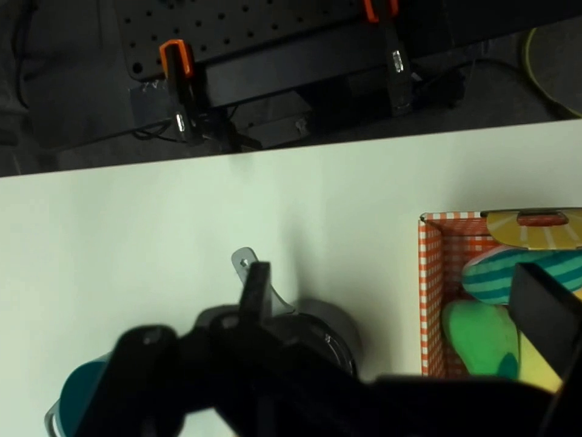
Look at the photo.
If I'm looking through this camera, how far away is the point at [503, 120]?

119 centimetres

Find the distance between the point at [172, 284] and the camera.

53 centimetres

Report the point-to-point distance between the point at [1, 153] and the point at [172, 284].

101 centimetres

From the camera, how far is the point at [72, 232]?

56 centimetres

Which one is more in the foreground, the point at [65, 392] or the point at [1, 153]?

the point at [65, 392]

How far is the point at [107, 388] from me, looking through this camera?

9 centimetres

From where this photo was taken, how far away is the point at [19, 339]?

59 centimetres

Estimate, in the real 3D scene, the distance from the point at [65, 392] to the point at [72, 232].

19 centimetres

